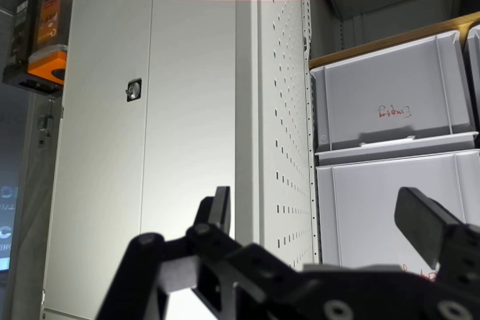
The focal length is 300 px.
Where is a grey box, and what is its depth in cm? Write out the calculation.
Pixel: (391, 96)
Edge pixels: (383, 49), (395, 138)
Apparent size = √((395 - 383)² + (138 - 49)²) = 90 px
Actual size ≈ 25.4 cm
Depth = focal length × actual size / apparent size = 300 × 25.4 / 90 = 84.7 cm
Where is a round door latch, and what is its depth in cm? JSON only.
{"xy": [134, 85], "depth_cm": 131.6}
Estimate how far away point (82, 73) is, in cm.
153.5
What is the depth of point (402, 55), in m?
0.819
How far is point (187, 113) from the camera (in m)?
1.140
